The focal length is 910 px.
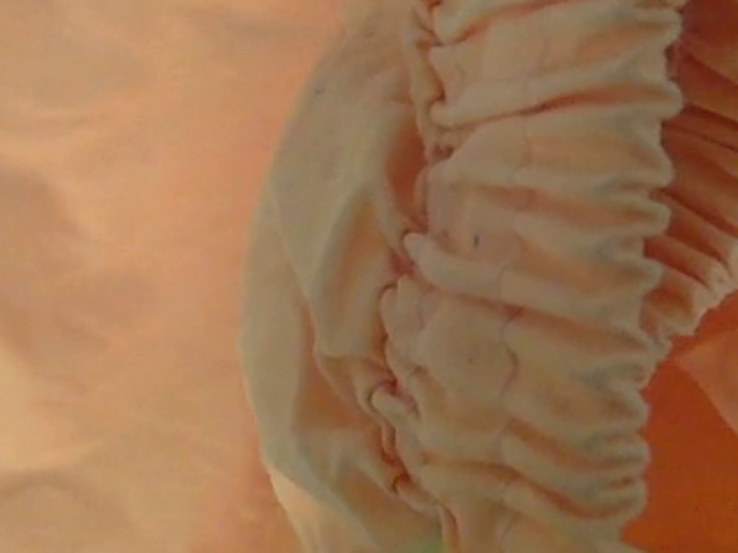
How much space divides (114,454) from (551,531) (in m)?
0.26

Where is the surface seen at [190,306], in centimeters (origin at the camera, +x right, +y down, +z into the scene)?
(-5.7, 0.9, 30.7)

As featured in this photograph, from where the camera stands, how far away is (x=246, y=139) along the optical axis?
30.3 centimetres

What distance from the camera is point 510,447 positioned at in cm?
7.1

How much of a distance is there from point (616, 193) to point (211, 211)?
24.6 centimetres

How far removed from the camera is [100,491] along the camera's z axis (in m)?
0.31

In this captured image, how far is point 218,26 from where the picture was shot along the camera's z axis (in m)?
0.29

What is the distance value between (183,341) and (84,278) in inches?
1.46

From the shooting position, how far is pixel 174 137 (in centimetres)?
29.5

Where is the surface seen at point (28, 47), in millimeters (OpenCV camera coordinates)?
(-98, -67, 276)

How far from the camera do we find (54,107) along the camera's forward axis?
28.2cm

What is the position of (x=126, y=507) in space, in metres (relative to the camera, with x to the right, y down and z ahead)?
(-0.078, 0.075, 0.313)

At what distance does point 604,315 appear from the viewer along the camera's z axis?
6.8cm

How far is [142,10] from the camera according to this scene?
0.933ft

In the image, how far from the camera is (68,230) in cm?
29.0
